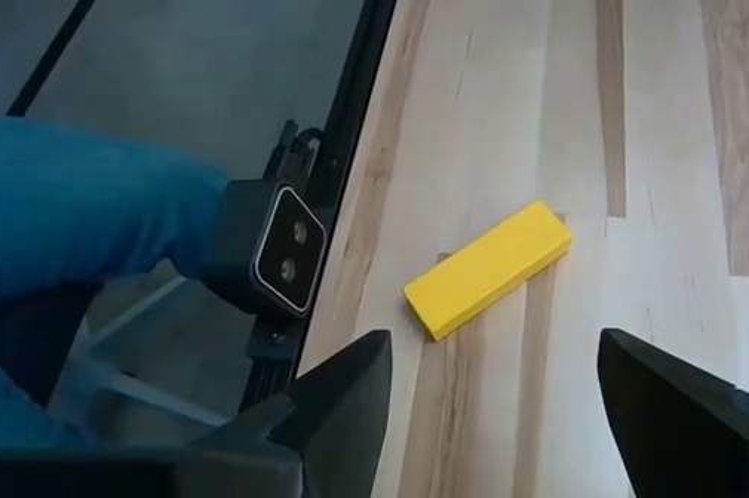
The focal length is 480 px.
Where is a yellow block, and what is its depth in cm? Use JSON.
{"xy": [488, 270], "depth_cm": 20.8}
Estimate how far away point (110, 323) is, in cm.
112.8
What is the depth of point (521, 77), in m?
0.271
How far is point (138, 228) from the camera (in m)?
0.577
